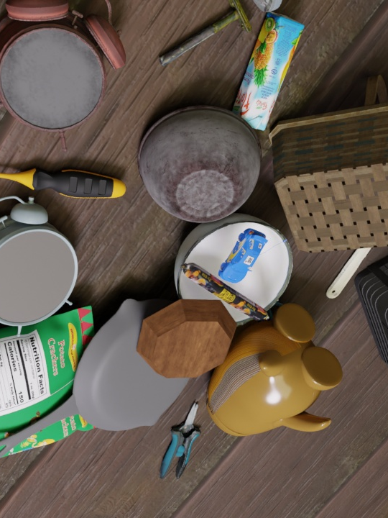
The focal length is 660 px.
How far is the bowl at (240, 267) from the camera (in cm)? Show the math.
Edge pixels: (174, 262), (293, 262)
Physical span ≈ 15.1 cm
Span in pixels = 293 - 174 = 119 px
Depth = focal length × physical span / span in pixels = 660 × 15.1 / 119 = 83.7 cm
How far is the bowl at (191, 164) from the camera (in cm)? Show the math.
Edge pixels: (137, 164), (261, 164)
Physical span ≈ 14.0 cm
Span in pixels = 261 - 137 = 124 px
Depth = focal length × physical span / span in pixels = 660 × 14.0 / 124 = 74.5 cm
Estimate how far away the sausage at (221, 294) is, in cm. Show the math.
Edge pixels: (182, 265), (266, 320)
Physical span ≈ 12.2 cm
Span in pixels = √((266 - 182)² + (320 - 265)²) = 100 px
Depth = focal length × physical span / span in pixels = 660 × 12.2 / 100 = 80.5 cm
